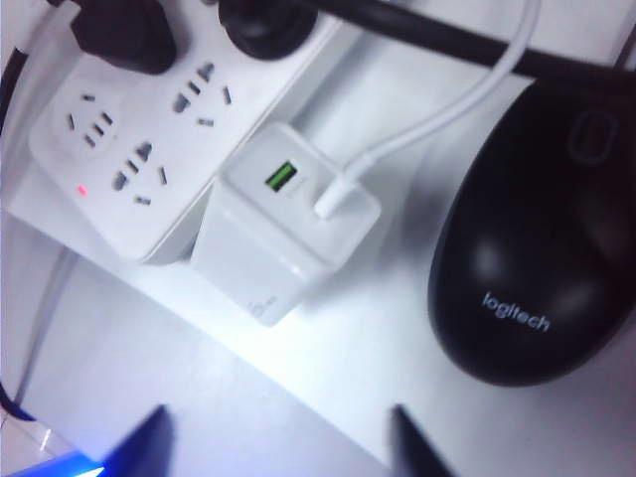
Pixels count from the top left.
the socket at 133,144 left/right of gripper: Left.
fingertip centering move for the black plug at 124,32: Left: 7.1 cm, up: 5.7 cm.
fingertip centering move for the charger at 265,248: Left: 0.9 cm, up: 1.1 cm.
